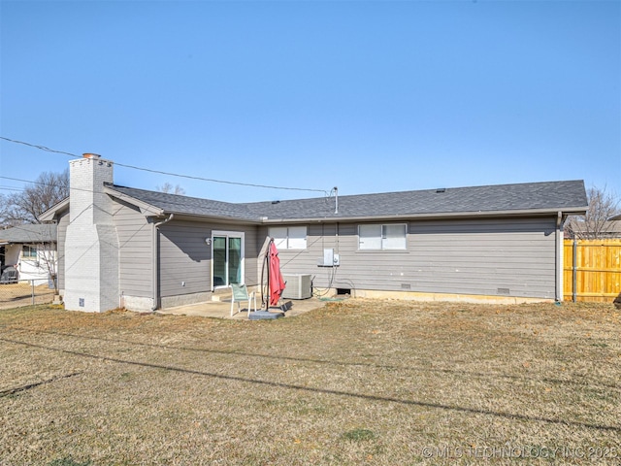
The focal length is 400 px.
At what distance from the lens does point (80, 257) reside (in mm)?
11734

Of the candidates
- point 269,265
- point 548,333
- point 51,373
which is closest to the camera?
point 51,373

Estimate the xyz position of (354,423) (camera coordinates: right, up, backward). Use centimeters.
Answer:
(42, -183, -388)

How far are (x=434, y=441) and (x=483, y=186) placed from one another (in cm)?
1289

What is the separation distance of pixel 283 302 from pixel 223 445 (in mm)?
9093

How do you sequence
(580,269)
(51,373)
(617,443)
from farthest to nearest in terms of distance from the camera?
(580,269) → (51,373) → (617,443)

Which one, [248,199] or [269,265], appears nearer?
[269,265]

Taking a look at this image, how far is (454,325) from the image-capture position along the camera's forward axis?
28.9 ft

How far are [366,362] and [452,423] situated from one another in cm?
224

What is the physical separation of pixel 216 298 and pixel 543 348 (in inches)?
364

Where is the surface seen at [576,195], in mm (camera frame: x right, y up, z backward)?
(7685, 1078, -11641)

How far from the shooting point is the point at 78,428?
3.82 meters

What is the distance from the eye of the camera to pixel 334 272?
14242 mm

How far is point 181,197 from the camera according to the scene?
1417 cm

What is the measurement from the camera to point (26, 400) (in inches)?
182

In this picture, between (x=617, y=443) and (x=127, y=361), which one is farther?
(x=127, y=361)

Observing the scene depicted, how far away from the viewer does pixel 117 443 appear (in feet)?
11.5

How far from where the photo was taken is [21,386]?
16.7 feet

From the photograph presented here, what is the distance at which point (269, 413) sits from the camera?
416cm

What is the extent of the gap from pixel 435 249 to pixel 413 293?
62.5 inches

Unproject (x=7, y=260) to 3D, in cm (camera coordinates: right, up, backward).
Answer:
(-1841, -168, -2450)

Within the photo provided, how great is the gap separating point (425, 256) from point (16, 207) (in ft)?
130
